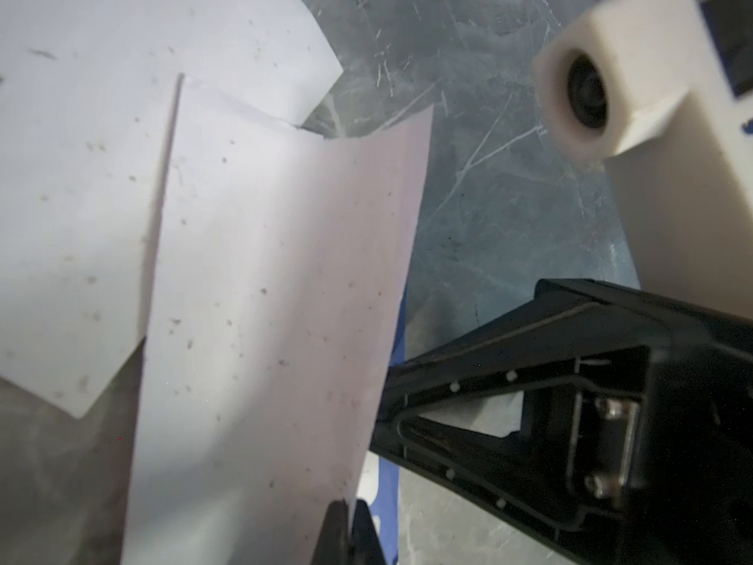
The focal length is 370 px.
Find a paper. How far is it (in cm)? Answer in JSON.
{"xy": [290, 211], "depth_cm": 10.9}
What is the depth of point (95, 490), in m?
0.08
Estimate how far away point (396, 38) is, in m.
0.15
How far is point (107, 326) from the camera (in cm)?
8.2
